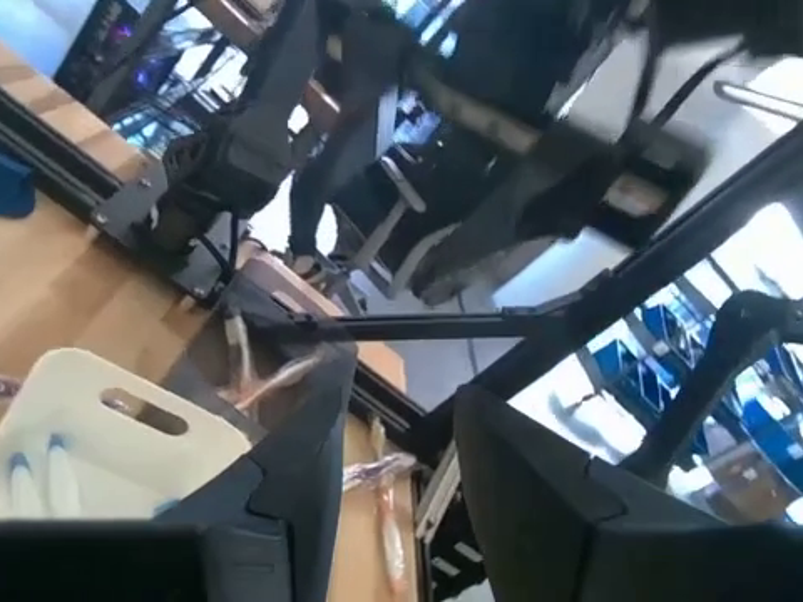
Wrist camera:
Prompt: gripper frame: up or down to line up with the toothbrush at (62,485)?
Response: down

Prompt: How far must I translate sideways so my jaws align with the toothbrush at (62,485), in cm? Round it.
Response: left: 18

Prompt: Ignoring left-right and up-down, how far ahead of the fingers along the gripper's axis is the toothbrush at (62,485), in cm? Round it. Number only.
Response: 16

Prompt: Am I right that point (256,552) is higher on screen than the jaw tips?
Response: no

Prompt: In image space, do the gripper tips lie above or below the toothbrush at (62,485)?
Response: above

